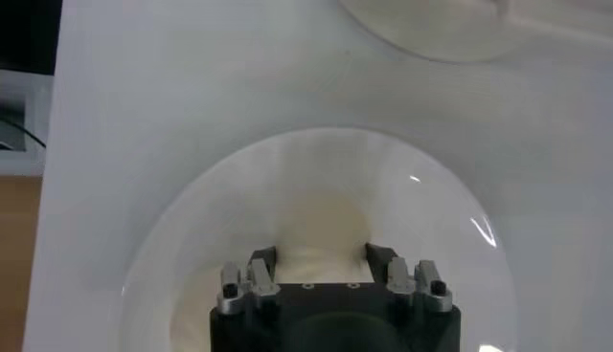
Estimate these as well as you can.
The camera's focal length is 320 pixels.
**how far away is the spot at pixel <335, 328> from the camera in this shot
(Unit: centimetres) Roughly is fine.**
The depth is 13 centimetres.

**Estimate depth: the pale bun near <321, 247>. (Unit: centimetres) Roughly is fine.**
25 centimetres from the camera.

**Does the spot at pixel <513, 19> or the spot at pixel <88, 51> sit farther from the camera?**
The spot at pixel <513, 19> is deeper.

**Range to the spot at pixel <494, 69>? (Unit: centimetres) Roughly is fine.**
The depth is 30 centimetres.

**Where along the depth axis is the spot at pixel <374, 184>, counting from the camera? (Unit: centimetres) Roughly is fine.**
That's 26 centimetres.

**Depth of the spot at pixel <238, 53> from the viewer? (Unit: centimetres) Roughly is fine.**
25 centimetres from the camera.

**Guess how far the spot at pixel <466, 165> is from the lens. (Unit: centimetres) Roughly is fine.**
Maybe 29 centimetres.

